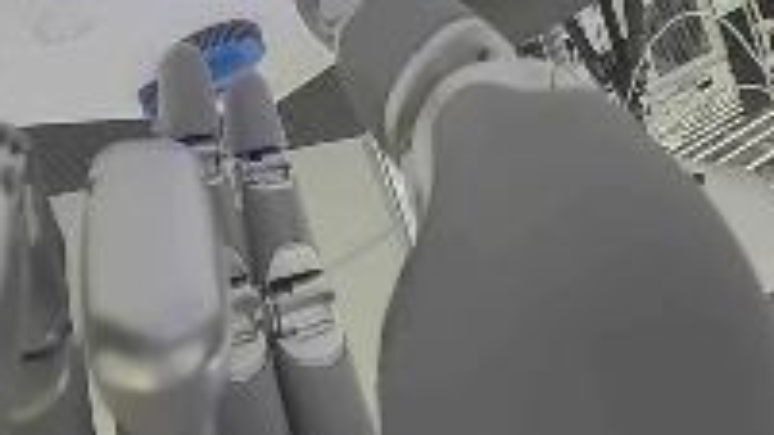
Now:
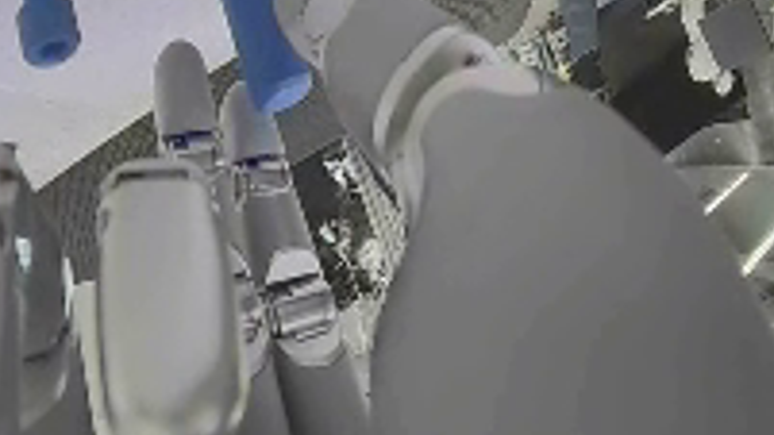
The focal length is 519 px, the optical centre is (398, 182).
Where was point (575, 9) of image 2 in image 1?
out of view
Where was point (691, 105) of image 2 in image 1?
out of view
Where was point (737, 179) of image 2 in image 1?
out of view
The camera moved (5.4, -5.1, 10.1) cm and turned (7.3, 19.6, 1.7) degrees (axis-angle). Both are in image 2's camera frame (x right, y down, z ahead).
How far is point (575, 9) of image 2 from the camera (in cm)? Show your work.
Match in image 1: out of view, so can't triangulate
Depth ≈ 192.0 cm
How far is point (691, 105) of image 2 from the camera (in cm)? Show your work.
Match in image 1: out of view, so can't triangulate
Depth ≈ 282.7 cm
